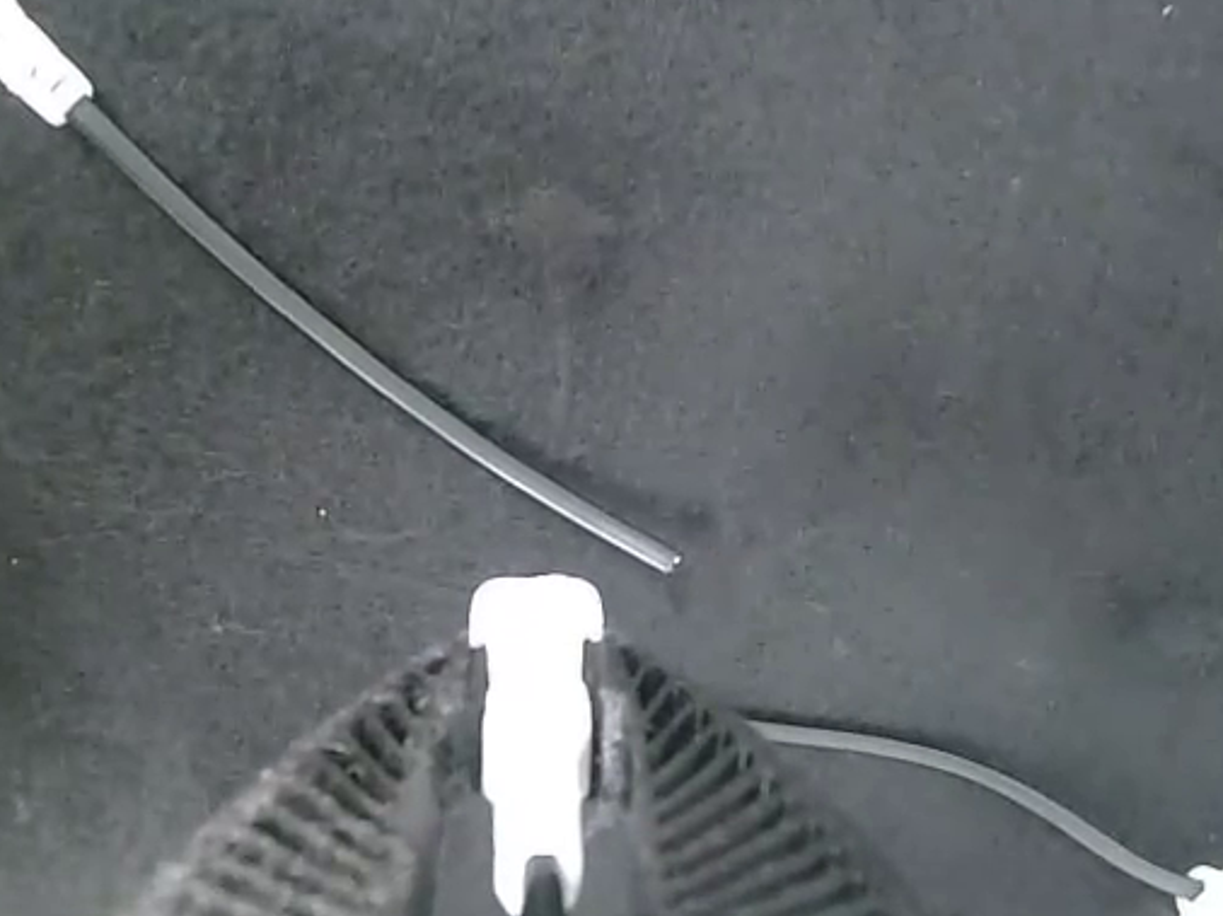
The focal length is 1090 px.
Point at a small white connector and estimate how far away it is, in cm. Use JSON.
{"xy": [535, 624], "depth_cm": 13.1}
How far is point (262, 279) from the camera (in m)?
0.20
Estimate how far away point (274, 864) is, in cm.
9.4
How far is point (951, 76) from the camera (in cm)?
20.3
